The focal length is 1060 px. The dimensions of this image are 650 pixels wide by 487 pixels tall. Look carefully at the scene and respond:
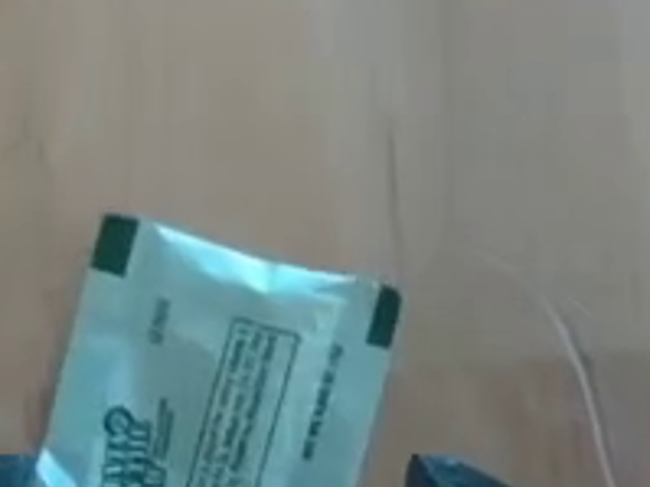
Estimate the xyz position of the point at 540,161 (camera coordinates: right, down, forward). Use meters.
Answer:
(0.023, -0.009, 0.124)

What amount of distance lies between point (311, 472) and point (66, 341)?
31 mm

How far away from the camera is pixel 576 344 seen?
4.78 inches

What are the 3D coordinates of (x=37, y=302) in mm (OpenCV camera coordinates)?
(-33, 7, 118)

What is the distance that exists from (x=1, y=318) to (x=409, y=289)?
4.6 cm

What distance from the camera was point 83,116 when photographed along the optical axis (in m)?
0.122

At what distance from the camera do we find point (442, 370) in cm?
12.0

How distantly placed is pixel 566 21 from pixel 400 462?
52 millimetres

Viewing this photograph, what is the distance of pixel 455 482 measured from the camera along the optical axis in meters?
0.100

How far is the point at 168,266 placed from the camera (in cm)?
11.8

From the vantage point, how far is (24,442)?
0.380 feet

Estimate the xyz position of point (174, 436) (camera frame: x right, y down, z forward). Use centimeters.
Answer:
(-1.7, 2.1, 11.5)

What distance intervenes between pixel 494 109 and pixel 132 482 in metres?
0.058

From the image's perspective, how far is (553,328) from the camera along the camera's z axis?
121mm

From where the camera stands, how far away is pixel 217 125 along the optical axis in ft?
0.403

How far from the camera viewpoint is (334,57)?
0.409 ft

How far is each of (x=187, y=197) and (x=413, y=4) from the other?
1.32 inches
